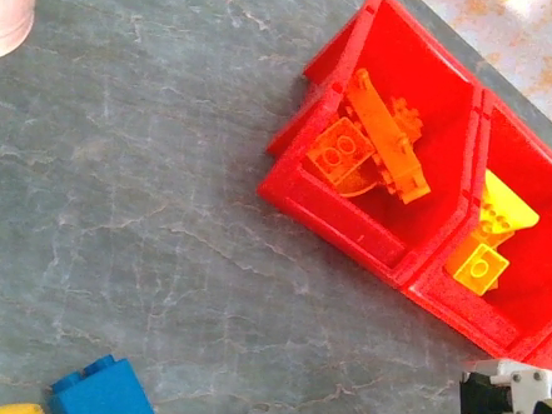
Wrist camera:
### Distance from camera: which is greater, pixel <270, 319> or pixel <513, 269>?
pixel <513, 269>

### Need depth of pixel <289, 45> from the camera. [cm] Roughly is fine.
41 centimetres.

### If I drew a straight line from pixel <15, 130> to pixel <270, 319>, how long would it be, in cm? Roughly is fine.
They're about 18 centimetres apart.

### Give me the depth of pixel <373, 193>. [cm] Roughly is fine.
Roughly 39 centimetres.

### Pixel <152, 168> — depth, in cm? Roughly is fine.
Around 30 centimetres.

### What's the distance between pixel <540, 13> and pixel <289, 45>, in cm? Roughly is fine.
Roughly 35 centimetres in a straight line.

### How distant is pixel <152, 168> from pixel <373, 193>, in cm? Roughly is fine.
Approximately 18 centimetres.

